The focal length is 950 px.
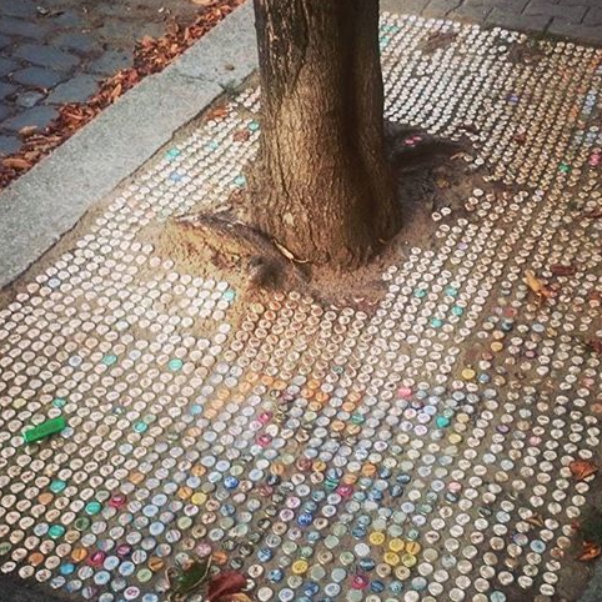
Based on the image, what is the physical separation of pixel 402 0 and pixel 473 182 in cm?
202

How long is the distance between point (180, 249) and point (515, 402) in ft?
4.63

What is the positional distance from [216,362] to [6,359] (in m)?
0.72

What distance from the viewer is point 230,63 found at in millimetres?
4935

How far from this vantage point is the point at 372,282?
11.7 feet

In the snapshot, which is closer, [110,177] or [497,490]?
[497,490]

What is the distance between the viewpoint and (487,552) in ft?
8.70

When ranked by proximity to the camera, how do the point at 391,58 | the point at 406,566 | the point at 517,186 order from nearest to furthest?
the point at 406,566, the point at 517,186, the point at 391,58

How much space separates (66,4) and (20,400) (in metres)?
3.31

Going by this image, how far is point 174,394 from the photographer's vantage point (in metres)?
3.16

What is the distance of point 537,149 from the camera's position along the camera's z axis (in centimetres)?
431

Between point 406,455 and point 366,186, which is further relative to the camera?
point 366,186

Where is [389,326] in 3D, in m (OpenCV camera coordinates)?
(0.31, 0.09, 3.40)

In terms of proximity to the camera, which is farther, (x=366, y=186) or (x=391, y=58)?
(x=391, y=58)

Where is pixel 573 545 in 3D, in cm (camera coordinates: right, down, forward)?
(77, 69, 267)

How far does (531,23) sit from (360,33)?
7.85ft

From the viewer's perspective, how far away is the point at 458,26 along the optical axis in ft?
17.5

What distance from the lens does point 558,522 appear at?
107 inches

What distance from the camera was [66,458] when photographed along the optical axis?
2945mm

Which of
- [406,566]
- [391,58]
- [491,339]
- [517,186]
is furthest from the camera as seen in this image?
[391,58]

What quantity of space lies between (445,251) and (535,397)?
31.9 inches

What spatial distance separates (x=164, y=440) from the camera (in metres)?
3.00

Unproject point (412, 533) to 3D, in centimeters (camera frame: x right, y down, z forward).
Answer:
(32, 66, 271)
